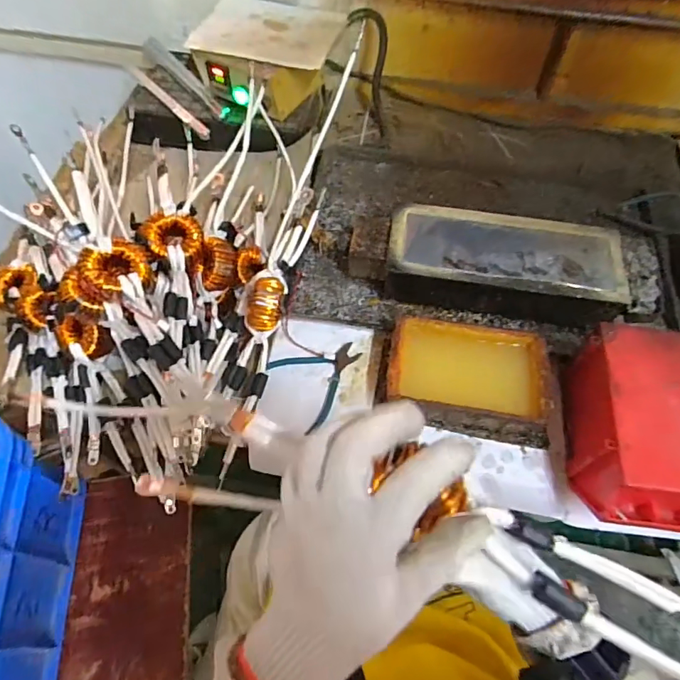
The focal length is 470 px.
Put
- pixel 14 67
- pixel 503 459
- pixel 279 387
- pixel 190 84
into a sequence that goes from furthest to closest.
pixel 14 67
pixel 190 84
pixel 279 387
pixel 503 459

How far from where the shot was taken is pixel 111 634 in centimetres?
62.9

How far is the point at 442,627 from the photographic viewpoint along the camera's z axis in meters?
0.499

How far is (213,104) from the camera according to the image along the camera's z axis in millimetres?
939

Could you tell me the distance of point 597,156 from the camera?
99.9 cm

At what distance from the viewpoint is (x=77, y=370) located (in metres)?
0.680

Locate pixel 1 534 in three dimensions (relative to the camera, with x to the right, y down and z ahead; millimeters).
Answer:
(-365, 211, 524)

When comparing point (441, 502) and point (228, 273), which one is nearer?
point (441, 502)

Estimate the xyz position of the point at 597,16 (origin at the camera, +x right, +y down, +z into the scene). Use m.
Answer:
(0.484, -0.605, 0.868)

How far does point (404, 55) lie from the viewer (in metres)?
0.977

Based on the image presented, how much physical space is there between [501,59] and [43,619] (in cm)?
123.3

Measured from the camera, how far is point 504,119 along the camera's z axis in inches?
41.33

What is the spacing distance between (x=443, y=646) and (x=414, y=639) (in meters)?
0.031

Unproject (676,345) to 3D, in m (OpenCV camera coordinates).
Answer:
(0.413, 0.007, 0.560)

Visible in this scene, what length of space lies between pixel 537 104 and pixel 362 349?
2.383 feet

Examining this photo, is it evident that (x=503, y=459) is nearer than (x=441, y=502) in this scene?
No

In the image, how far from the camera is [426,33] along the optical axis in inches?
36.98

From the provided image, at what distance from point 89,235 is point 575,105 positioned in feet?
3.161

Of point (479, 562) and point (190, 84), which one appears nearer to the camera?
point (479, 562)

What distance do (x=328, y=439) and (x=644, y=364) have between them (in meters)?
0.471

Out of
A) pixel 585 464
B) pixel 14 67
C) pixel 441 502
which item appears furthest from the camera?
pixel 14 67

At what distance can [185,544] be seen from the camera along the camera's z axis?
684 mm

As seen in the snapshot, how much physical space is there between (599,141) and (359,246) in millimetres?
655
